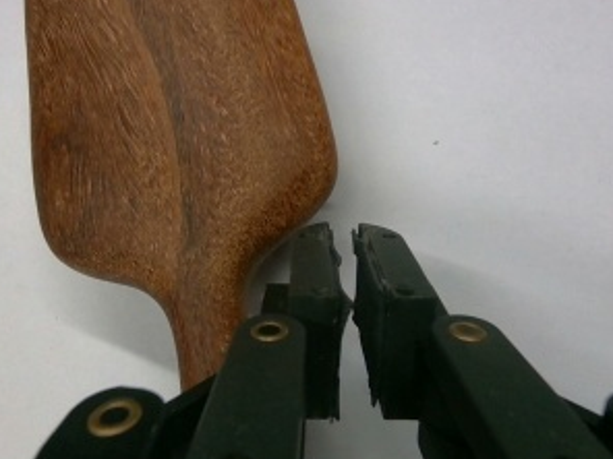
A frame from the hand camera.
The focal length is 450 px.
Input: Depth check: is point column 96, row 230 in front of point column 479, row 249 from the camera's point of view?
Output: yep
Input: For this image, determine the depth of point column 406, row 296. Use centimeters. Just the number.
Output: 6.7
Input: How far back from the lens is point column 500, row 176 (centimeters)? Just the number.
Output: 14.2
